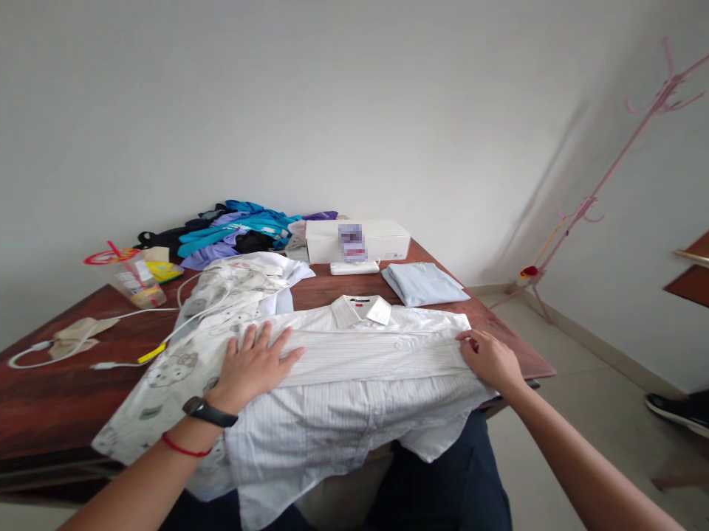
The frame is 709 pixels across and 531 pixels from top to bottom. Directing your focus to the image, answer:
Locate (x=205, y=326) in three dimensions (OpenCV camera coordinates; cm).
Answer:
(-29.0, 15.7, 46.1)

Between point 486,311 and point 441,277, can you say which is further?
point 441,277

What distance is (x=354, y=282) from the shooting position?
666mm

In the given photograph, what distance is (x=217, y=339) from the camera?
1.473 feet

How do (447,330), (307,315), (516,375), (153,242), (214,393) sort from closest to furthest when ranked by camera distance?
1. (214,393)
2. (516,375)
3. (447,330)
4. (307,315)
5. (153,242)

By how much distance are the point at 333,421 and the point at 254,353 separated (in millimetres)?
188

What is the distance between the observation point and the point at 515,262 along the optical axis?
1545mm

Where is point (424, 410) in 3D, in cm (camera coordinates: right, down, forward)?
(12.0, 32.7, 38.9)

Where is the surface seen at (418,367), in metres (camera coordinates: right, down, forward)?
(0.115, 0.240, 0.404)

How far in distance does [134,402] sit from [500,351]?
0.590 meters

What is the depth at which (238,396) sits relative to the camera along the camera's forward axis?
0.320 metres

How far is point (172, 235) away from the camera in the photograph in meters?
0.842

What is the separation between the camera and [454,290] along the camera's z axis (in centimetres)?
57.9

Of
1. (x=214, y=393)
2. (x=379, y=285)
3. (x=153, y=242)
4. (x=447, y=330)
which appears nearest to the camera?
(x=214, y=393)

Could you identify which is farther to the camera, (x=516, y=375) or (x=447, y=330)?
(x=447, y=330)

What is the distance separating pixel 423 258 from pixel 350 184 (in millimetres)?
604

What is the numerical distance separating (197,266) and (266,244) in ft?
0.773

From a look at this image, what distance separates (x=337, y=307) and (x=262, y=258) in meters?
0.318

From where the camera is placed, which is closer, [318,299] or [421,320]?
[421,320]

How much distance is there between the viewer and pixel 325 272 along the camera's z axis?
2.371 ft

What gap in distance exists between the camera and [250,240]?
0.806 m

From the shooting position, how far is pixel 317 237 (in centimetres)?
71.5

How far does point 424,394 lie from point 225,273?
54.9cm
